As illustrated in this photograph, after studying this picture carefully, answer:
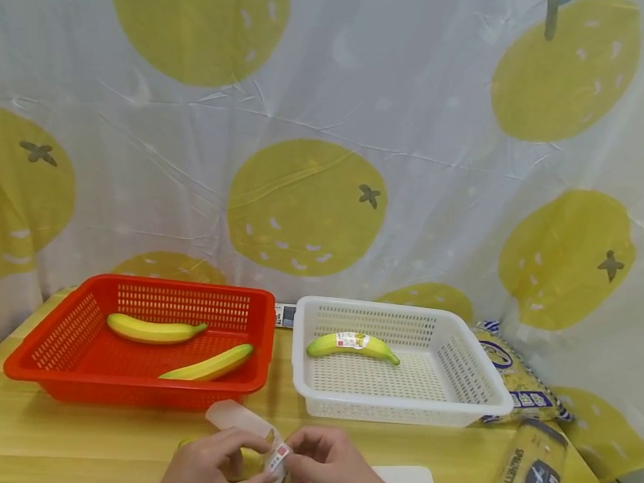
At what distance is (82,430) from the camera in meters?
0.493

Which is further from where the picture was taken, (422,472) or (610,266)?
(610,266)

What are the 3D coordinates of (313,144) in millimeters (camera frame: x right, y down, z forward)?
(-17, -197, 671)

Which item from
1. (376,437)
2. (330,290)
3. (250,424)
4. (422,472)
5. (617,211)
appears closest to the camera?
(250,424)

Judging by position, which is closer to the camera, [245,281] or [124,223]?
[124,223]

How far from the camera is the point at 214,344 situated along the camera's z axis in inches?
27.59

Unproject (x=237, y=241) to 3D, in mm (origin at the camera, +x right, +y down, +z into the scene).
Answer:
(-175, 1, 753)

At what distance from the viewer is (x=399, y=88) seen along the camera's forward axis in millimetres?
638

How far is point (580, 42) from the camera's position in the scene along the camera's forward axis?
0.624 meters

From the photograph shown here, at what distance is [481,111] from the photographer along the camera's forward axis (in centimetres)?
66.5

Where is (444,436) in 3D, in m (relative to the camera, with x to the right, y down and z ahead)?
(0.199, 0.350, 0.575)

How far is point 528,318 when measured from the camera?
0.780 m

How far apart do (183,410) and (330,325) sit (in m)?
0.331

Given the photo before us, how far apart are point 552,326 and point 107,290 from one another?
87.9 cm

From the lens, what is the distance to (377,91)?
0.636 metres

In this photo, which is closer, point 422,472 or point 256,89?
point 422,472

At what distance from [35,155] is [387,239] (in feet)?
2.218

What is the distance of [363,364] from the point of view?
70.9 centimetres

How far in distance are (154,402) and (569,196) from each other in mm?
870

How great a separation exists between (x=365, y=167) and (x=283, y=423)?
52.0 cm

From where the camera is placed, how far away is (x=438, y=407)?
1.876ft

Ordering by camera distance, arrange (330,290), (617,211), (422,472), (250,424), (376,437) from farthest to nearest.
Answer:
(330,290) → (617,211) → (376,437) → (422,472) → (250,424)

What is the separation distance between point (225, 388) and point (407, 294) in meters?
0.493
